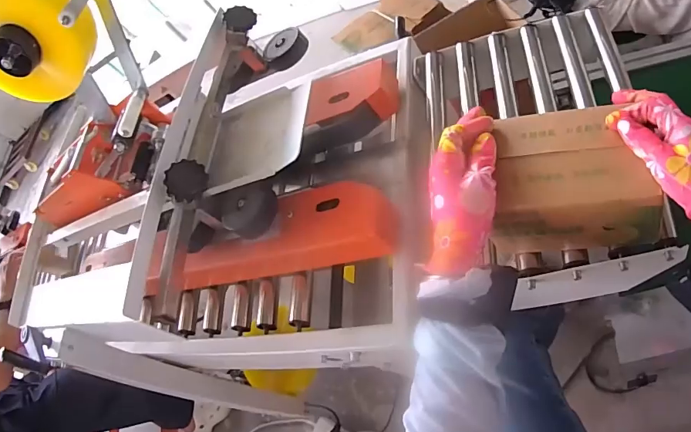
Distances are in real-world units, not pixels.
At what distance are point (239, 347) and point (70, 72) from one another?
44.2cm

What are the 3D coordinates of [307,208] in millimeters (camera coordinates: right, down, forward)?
(-49, -9, 612)

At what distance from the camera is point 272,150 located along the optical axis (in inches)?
23.53

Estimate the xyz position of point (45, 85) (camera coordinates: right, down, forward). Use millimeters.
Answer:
(-384, -153, 489)

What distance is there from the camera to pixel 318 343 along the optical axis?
60.8 cm

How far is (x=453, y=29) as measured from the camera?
109.8cm

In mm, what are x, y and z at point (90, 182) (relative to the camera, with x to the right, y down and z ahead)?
(-408, -49, 670)

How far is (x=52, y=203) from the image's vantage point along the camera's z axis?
2.395ft

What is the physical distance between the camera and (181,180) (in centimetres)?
56.0

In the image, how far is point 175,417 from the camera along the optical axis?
1187 millimetres

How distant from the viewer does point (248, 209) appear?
60.6 cm

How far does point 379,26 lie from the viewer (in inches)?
49.08

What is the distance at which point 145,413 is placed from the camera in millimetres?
1069
